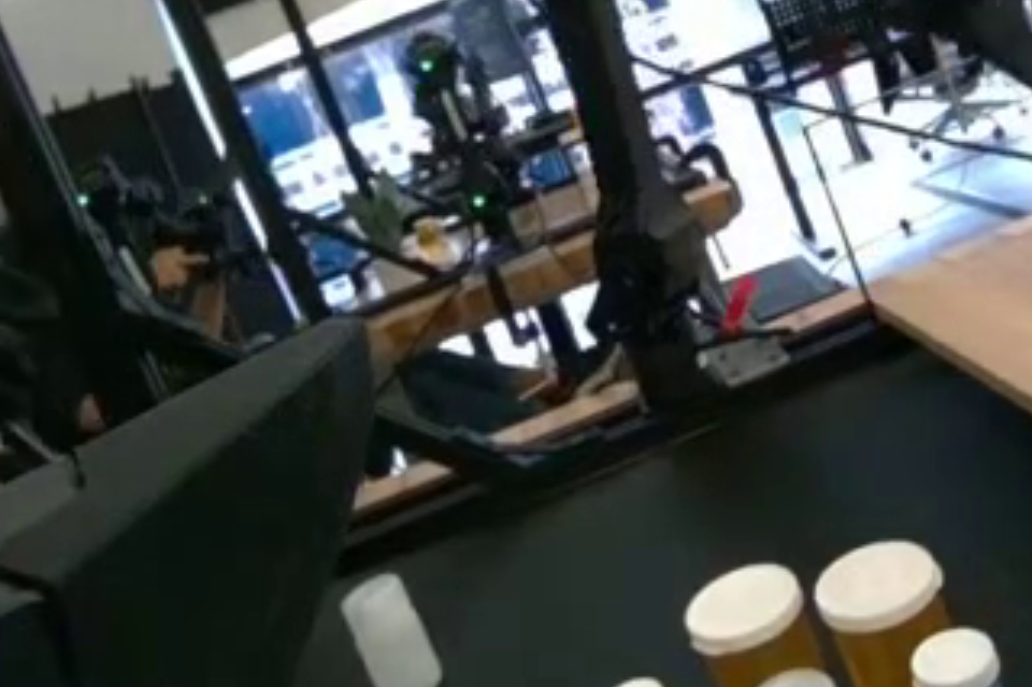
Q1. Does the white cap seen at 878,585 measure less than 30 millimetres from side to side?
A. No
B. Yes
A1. A

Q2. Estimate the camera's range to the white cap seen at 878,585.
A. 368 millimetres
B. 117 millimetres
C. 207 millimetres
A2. A

